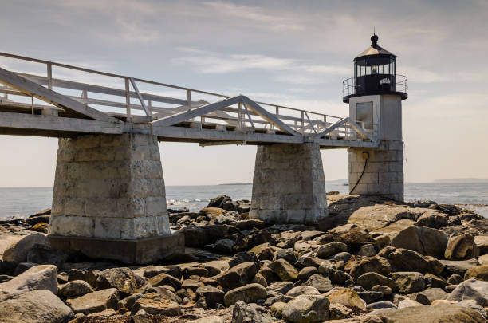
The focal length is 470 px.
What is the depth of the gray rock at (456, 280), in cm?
921.9
